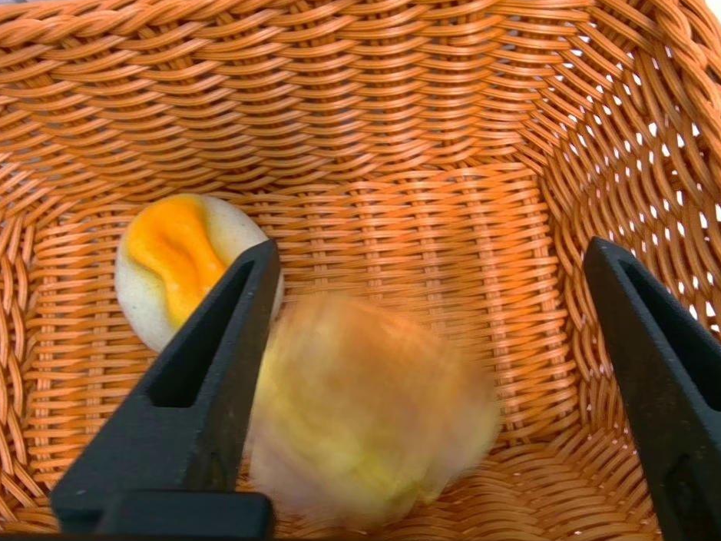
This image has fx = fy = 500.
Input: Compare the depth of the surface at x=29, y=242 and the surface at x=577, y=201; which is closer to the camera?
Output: the surface at x=577, y=201
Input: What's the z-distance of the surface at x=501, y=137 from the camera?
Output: 20.6 centimeters
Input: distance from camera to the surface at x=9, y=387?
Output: 20.7 centimeters
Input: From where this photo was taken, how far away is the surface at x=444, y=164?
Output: 21.6 centimeters
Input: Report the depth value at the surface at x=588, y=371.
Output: 18.6 centimeters
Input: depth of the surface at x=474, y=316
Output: 20.1 centimeters
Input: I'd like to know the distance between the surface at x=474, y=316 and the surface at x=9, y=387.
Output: 19.1 centimeters
